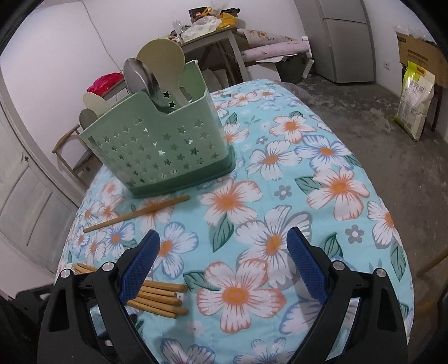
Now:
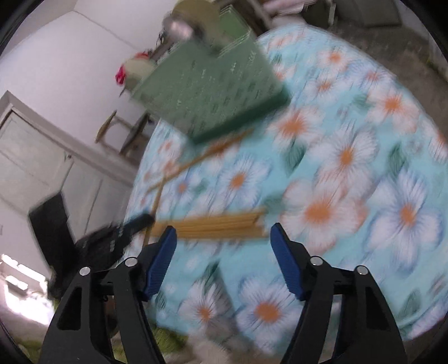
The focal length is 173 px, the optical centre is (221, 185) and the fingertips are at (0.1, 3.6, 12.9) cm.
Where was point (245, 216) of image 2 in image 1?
[165, 285]
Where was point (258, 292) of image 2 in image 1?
[178, 355]
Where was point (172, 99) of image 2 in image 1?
[116, 149]
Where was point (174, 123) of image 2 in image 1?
[116, 172]
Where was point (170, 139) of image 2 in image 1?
[114, 181]
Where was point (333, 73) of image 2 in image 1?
[284, 144]
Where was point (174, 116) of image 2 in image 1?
[117, 165]
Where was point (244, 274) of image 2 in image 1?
[165, 337]
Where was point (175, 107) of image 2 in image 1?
[118, 158]
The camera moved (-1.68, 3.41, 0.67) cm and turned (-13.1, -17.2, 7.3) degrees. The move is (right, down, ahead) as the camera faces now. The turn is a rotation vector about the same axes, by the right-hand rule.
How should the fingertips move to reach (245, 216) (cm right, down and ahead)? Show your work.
Same point in image 1: (165, 285)
Lens distortion: too large to triangulate
Estimated depth: about 15.7 cm
Right of the camera = (x - centre x) * depth / focal length = (245 - 221) * 15.7 / 173 = 2.2 cm
Down from the camera = (y - centre y) * depth / focal length = (216 - 185) * 15.7 / 173 = 2.8 cm
From the fingertips = (right, down, depth) - fingertips = (2.2, 2.8, 15.7) - (0.1, 3.6, 12.9) = (2.1, -0.8, 2.8) cm
Would closing now pinch that exact spot? no
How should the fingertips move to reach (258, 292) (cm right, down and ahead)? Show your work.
Same point in image 1: (178, 355)
Lens distortion: too large to triangulate
Estimated depth: about 11.6 cm
Right of the camera: about 2.9 cm
Down from the camera: about 8.5 cm
From the fingertips = (right, down, depth) - fingertips = (2.9, 8.5, 11.6) - (0.1, 3.6, 12.9) = (2.8, 4.9, -1.3) cm
Would closing now pinch that exact spot? no
